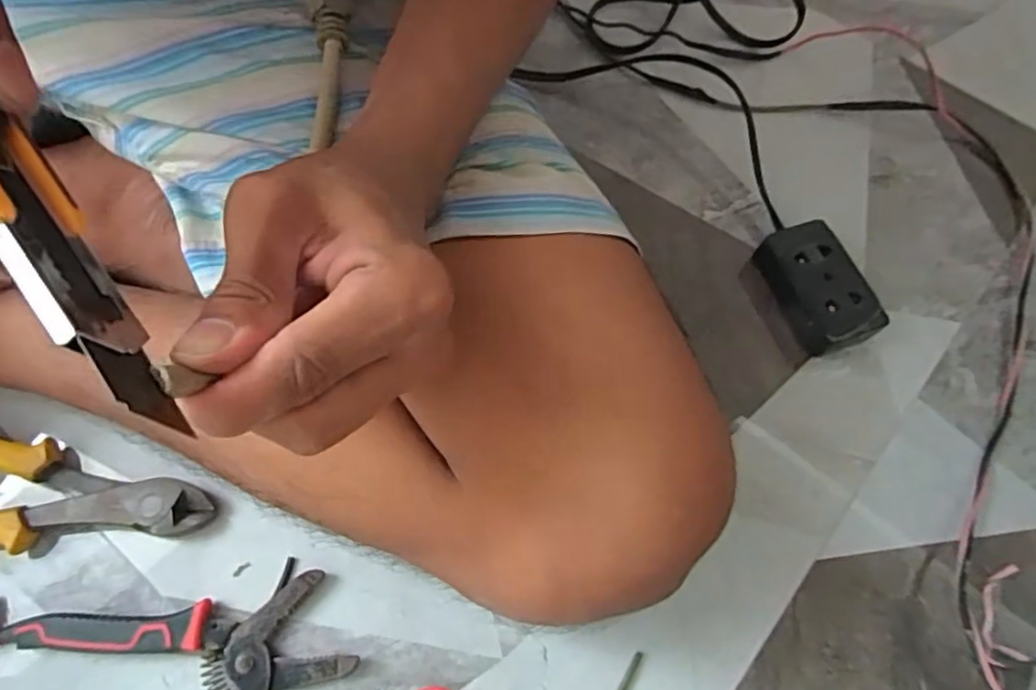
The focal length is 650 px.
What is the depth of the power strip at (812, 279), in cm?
39.8
